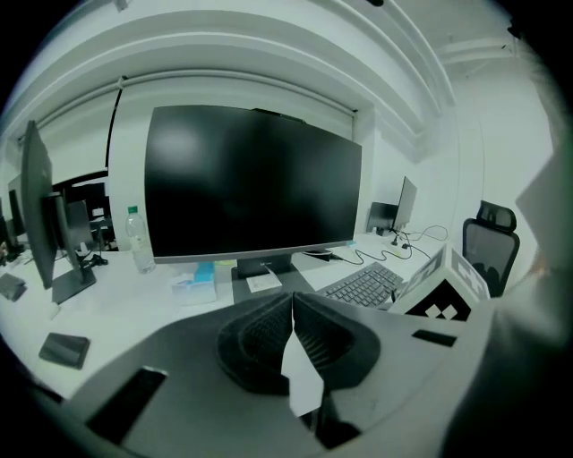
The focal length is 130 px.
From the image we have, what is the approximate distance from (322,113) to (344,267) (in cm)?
105.0

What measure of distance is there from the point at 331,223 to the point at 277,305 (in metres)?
0.316

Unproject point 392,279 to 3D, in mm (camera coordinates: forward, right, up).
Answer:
(387, 362, -181)

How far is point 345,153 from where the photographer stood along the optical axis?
334 mm

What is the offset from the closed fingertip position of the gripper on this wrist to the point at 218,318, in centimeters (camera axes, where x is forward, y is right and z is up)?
(-4.8, -4.7, 0.3)

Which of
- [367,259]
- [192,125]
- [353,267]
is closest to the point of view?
[192,125]

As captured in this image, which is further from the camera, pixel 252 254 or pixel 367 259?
pixel 367 259

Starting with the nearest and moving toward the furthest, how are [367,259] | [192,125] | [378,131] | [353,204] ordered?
[192,125]
[353,204]
[367,259]
[378,131]

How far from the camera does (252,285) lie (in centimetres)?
34.8

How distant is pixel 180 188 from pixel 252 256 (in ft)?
0.670

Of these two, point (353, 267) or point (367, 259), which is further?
point (367, 259)

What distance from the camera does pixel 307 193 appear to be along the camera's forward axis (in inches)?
12.40

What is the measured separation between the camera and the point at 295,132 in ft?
0.880

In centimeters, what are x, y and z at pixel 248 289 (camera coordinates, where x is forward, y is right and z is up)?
(33.5, -10.7, -16.5)

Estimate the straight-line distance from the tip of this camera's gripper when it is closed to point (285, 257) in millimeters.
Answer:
313

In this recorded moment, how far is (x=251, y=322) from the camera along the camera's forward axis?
0.207ft

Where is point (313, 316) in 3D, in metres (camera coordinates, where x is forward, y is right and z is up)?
(0.079, 0.017, -0.058)

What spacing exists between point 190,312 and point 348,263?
0.557 m

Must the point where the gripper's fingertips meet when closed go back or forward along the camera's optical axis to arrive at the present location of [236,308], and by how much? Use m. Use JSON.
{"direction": "back", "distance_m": 0.035}

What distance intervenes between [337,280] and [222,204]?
40.2 centimetres

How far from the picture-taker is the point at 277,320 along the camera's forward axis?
0.274 ft

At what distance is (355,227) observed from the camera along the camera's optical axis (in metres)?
1.050

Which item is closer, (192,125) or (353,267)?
(192,125)

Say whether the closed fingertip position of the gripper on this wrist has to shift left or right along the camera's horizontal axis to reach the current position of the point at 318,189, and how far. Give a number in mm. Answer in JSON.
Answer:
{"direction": "right", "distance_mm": 66}

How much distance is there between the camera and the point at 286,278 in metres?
0.396

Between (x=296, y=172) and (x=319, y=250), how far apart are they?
37.5cm

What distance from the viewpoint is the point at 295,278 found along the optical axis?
1.315 ft
